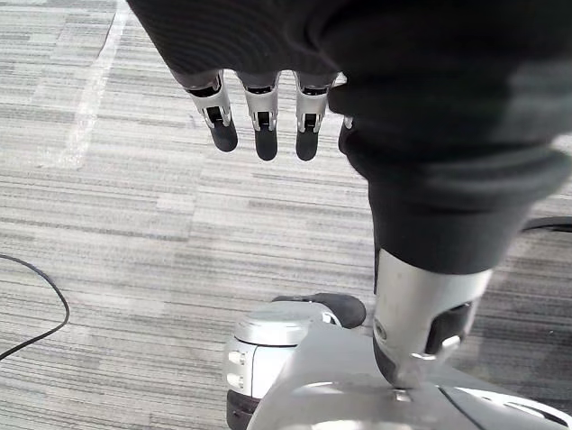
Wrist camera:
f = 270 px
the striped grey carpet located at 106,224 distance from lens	61.3 centimeters.
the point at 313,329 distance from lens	22.4 centimeters.
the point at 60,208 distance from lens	62.6 centimeters.
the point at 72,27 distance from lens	77.0 centimeters.
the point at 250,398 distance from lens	22.5 centimeters.
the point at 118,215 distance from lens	61.6 centimeters.
